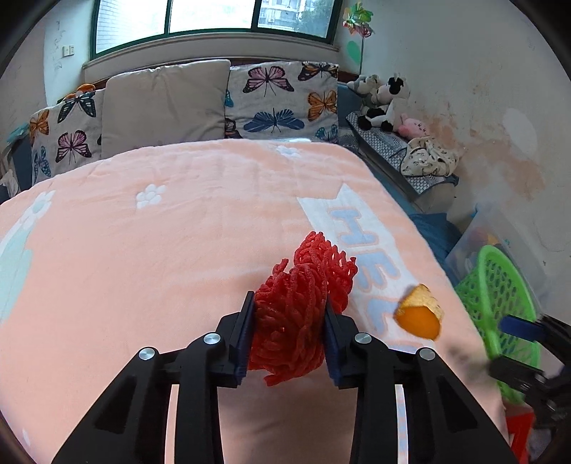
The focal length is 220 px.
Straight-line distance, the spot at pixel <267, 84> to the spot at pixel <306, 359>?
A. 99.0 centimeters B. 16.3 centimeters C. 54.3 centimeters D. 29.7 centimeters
A
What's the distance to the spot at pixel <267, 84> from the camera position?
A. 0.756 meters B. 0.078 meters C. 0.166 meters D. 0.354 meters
A
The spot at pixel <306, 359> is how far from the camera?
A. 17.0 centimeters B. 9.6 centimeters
B
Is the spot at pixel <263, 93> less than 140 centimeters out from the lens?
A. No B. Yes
B
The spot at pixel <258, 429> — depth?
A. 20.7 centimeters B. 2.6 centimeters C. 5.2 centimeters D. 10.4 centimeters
D
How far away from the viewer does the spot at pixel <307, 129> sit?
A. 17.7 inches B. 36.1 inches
B
